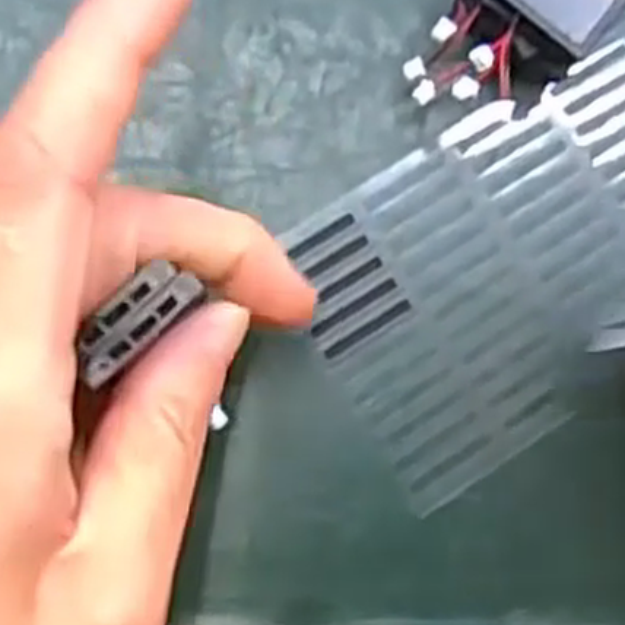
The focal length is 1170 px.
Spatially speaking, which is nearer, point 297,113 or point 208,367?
point 208,367

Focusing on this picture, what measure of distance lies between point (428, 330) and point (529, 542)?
0.054m

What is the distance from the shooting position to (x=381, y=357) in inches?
10.53

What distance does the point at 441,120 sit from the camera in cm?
27.3

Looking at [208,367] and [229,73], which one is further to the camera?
[229,73]

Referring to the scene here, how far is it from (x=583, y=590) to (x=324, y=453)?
0.069 m

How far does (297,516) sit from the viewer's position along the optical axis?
26.2 centimetres

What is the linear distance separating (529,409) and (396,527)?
41mm

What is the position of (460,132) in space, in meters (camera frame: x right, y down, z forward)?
(0.035, -0.042, 0.273)

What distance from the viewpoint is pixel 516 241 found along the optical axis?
0.273m

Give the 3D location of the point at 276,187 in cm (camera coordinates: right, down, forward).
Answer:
(-0.8, -2.9, 26.8)

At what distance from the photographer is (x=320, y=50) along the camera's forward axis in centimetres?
27.3

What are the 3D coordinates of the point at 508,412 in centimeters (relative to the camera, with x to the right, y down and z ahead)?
(4.6, 2.3, 27.0)

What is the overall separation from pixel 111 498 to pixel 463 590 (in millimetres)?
99

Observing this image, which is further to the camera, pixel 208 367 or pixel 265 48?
pixel 265 48

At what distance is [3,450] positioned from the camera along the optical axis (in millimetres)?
174

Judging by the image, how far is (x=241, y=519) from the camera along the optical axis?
0.859 feet

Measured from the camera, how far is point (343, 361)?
266 mm

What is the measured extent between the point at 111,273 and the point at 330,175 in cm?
8.2

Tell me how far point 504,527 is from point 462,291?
0.182 feet

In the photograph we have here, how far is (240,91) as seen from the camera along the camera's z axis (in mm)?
271
